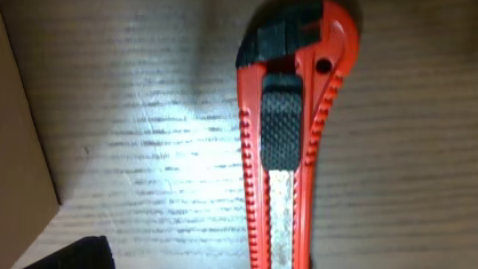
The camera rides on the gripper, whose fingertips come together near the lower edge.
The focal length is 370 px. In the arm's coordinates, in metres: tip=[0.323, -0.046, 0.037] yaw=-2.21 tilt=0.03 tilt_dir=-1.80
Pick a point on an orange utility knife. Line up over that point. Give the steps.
Orange utility knife: pixel (297, 53)
Going straight down, the gripper lands at: (287, 177)
Offset right in the picture ≈ 0.003 m
Offset up in the picture ≈ 0.045 m
Picture right, in the arm's axes = (cos(yaw), sin(yaw)) = (cos(-2.21), sin(-2.21)) = (-0.597, -0.803)
Picture up, in the arm's axes = (-sin(yaw), cos(yaw)) = (0.803, -0.597)
Move = offset right × picture right + offset up × picture up = 0.003 × (-0.597, -0.803) + 0.045 × (0.803, -0.597) = (0.034, -0.029) m
New position = tip + move = (0.323, -0.046) + (0.034, -0.029) = (0.357, -0.075) m
Distance to move = √(0.034² + (-0.029)²) = 0.045 m
Lined up before moving (within 0.02 m)? 0.045 ≥ 0.02, so no
